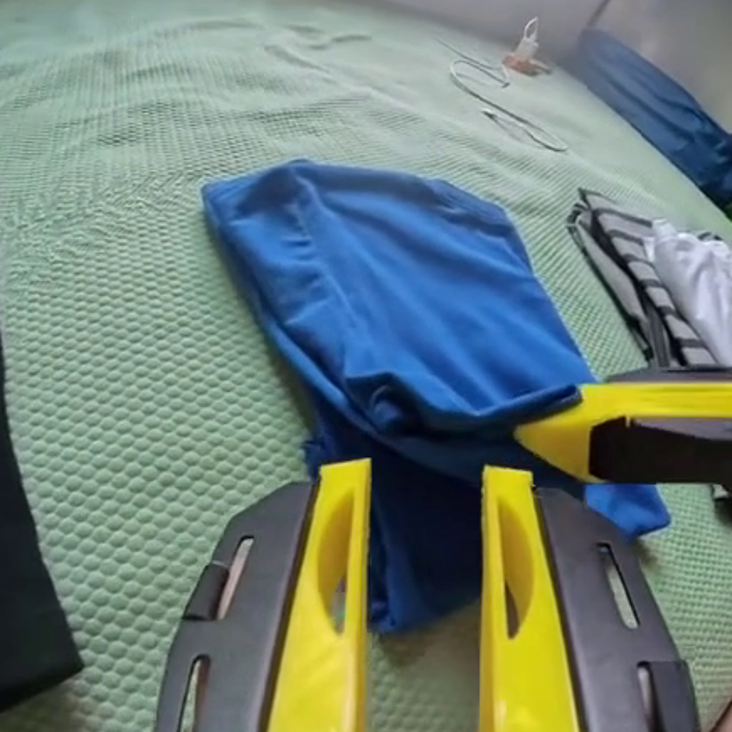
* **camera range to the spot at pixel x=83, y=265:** 31 cm
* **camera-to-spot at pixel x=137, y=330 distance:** 28 cm
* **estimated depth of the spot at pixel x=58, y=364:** 26 cm
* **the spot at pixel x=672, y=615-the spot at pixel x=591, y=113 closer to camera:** the spot at pixel x=672, y=615
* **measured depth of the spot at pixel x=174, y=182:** 39 cm
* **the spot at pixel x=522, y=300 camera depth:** 42 cm
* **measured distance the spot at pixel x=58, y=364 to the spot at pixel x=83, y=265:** 9 cm
